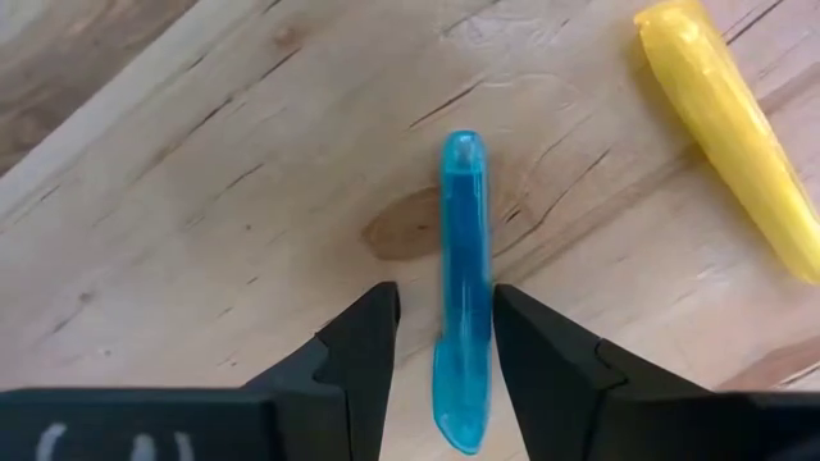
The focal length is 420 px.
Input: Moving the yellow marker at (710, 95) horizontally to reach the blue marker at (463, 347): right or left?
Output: left
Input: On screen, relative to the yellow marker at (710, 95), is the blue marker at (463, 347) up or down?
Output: down
